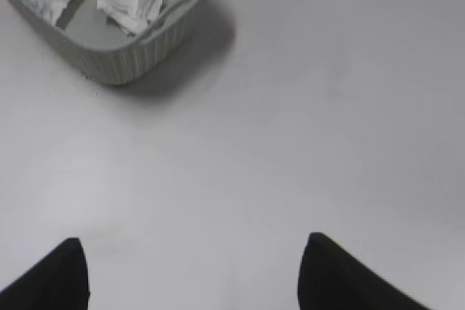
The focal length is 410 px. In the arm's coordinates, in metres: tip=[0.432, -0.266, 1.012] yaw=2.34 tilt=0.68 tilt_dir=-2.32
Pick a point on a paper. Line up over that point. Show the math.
Paper: pixel (131, 12)
Going straight down, the gripper lands at: (203, 283)
Error right in the image ≈ -0.065 m
Error up in the image ≈ 0.248 m
Image right, in the arm's axes = (cos(yaw), sin(yaw)) = (cos(2.34), sin(2.34)) = (-0.696, 0.718)
Image up, in the arm's axes = (-sin(yaw), cos(yaw)) = (-0.718, -0.696)
Move = error right × image right + error up × image up = -0.065 × (-0.696, 0.718) + 0.248 × (-0.718, -0.696) = (-0.133, -0.219) m
Target = tip + move = (0.432, -0.266) + (-0.133, -0.219) = (0.299, -0.485) m
Distance to move = √((-0.133)² + (-0.219)²) = 0.256 m
Already lined up (within 0.02 m)? 0.256 ≥ 0.02, so no
